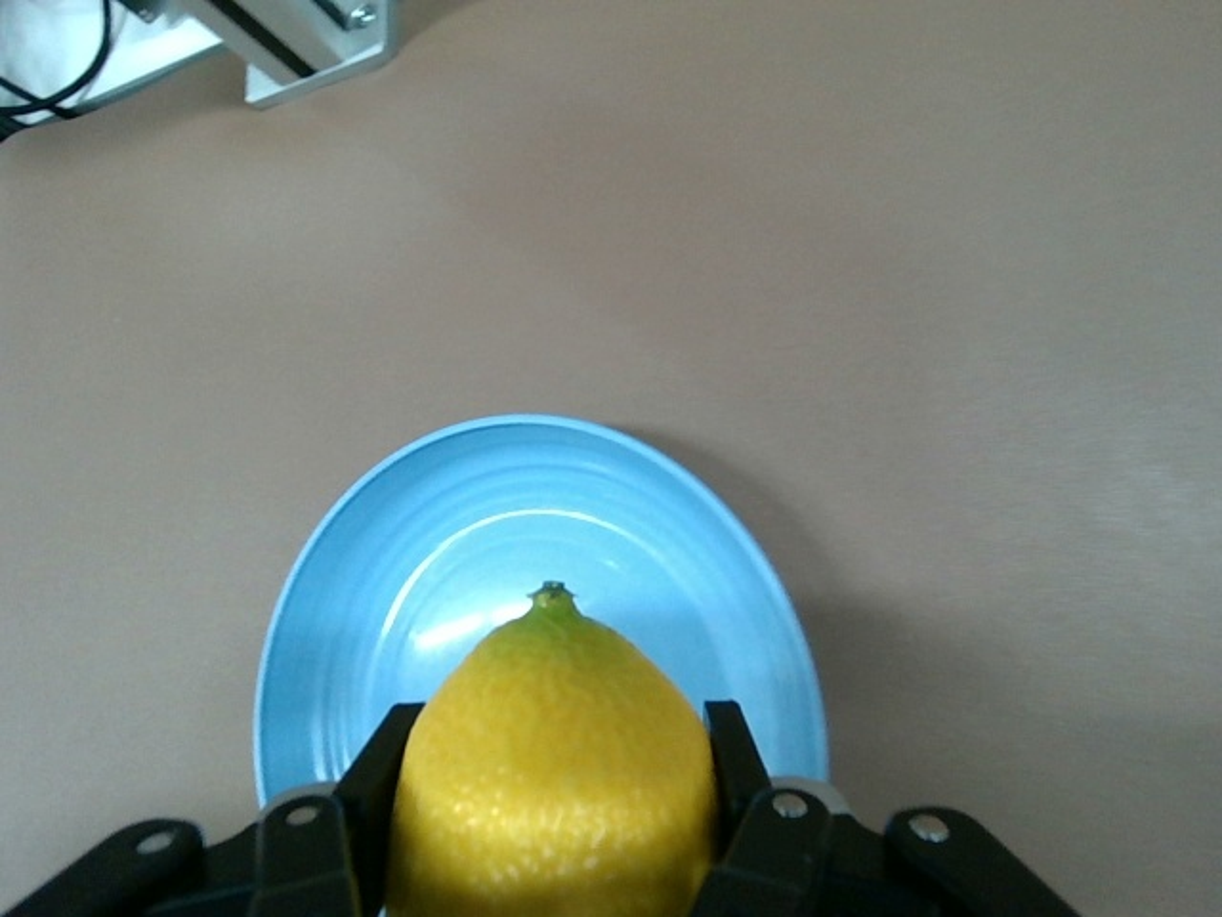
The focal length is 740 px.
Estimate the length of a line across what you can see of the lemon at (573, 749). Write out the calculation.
Physical size ≈ 5.3 cm
Opposite edges: (405, 749), (709, 749)
Apparent size = 709 - 405 = 304 px
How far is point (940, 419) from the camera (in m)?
0.216
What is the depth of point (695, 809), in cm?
12.1
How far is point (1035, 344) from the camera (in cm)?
20.9
